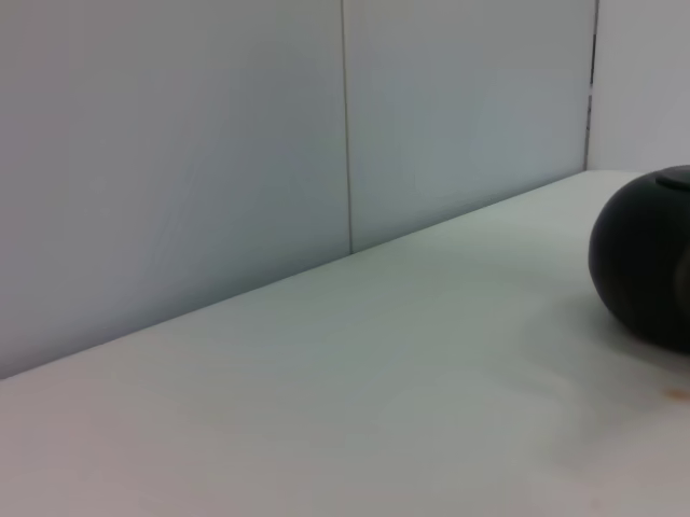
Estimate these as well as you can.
estimated depth of the point at (673,462) - 26.6 centimeters.
the point at (222,423) distance from viewpoint - 31.4 centimeters.
line length the point at (161,371) to the point at (673,462) - 25.6 centimeters.
the point at (161,371) vs the point at (587,89) nearer - The point at (161,371).
3D distance between the point at (262,487) and the point at (133,241) - 21.5 centimeters.
the point at (262,487) or the point at (133,241) nearer camera - The point at (262,487).
estimated depth of the point at (177,175) - 43.6 centimeters.
